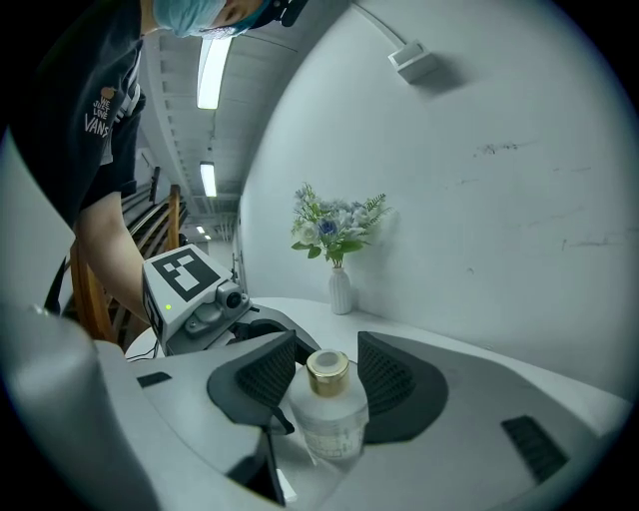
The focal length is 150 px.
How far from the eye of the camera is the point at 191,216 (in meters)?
3.27

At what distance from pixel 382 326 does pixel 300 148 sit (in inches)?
32.50

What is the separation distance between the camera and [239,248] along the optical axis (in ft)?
11.19

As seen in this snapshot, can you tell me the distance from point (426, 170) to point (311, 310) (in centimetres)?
48.4

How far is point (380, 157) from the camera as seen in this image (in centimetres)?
31.7

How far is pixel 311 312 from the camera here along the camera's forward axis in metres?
0.46

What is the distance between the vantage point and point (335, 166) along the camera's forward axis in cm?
45.5

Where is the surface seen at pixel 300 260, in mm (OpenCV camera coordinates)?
(-103, 27, 725)

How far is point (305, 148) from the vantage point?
61.8cm

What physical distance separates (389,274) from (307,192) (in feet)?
0.90

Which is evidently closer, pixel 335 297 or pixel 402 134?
pixel 402 134

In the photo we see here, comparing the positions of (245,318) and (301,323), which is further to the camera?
(301,323)

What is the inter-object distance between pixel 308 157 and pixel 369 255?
1.730 ft

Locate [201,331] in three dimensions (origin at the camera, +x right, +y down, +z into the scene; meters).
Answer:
(-0.107, 0.068, 0.104)

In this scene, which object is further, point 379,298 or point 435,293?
point 379,298

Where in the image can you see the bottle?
[329, 420]

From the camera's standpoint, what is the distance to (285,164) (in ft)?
2.73

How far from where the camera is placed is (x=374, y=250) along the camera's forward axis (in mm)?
367
